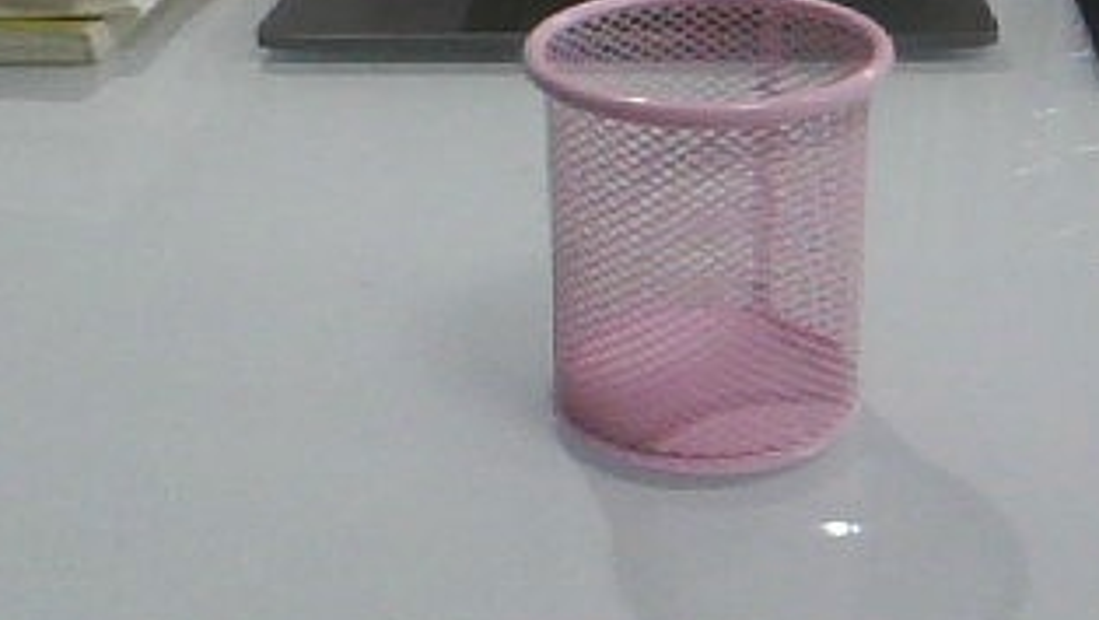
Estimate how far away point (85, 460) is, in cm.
43.6
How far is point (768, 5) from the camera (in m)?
0.454
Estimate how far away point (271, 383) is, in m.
0.472
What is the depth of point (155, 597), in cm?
38.4
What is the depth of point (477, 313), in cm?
50.9
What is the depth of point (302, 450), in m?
0.439
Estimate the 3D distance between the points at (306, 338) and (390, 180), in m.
0.116
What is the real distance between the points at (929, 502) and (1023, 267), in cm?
13.4
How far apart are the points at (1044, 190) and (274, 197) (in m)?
0.262
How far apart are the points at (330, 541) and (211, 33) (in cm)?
40.2
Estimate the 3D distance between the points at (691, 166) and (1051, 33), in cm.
38.9
